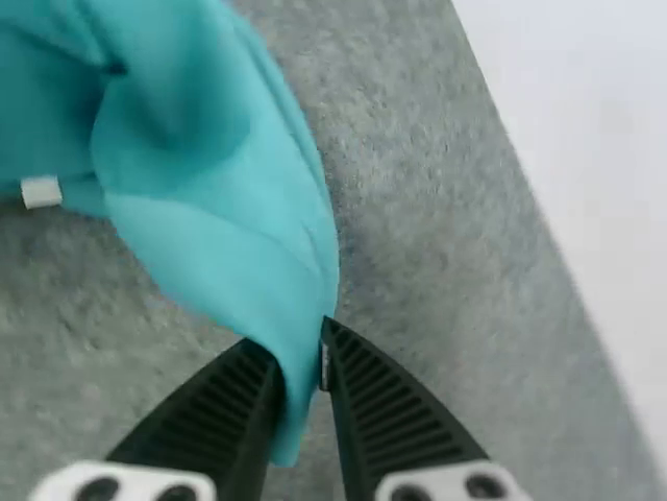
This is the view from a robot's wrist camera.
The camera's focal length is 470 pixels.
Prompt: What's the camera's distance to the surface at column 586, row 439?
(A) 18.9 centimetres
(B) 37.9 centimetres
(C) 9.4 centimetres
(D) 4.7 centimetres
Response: (B)

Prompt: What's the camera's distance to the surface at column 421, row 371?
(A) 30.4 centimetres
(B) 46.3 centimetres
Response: (A)

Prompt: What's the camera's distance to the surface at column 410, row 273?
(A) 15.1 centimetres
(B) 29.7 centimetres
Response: (B)

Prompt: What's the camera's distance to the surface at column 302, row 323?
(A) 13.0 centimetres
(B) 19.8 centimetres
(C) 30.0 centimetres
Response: (A)

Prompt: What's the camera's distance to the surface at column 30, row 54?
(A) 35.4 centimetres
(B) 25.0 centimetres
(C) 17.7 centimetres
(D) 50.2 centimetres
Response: (C)

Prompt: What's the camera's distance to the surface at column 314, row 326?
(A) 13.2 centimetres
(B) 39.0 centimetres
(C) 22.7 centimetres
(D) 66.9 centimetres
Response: (A)

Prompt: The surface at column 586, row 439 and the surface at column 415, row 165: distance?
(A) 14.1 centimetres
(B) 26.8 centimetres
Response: (B)

